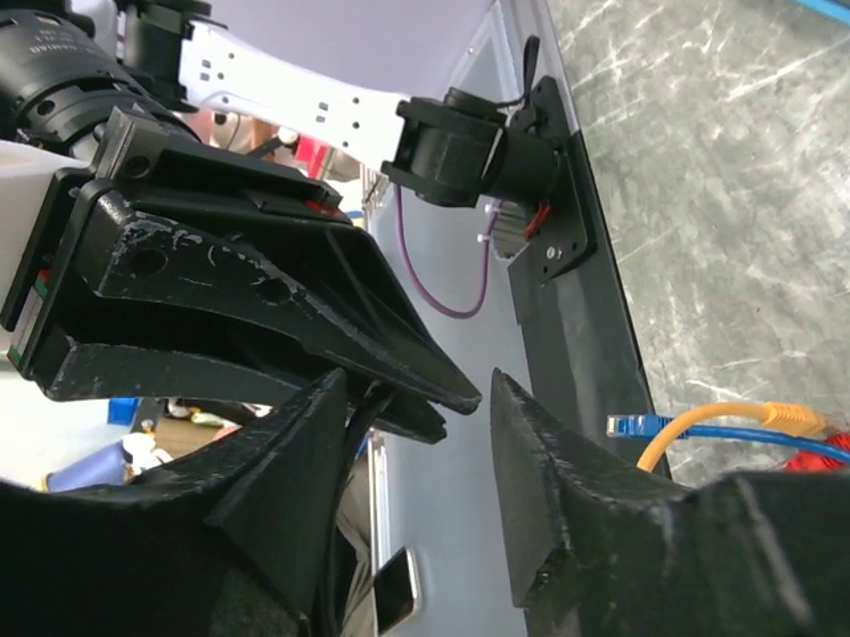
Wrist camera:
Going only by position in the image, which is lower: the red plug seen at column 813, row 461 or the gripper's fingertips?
the red plug seen at column 813, row 461
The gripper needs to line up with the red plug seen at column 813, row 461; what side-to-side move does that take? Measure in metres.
right by 0.187 m
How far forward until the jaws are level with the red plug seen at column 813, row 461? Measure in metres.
around 0.026 m
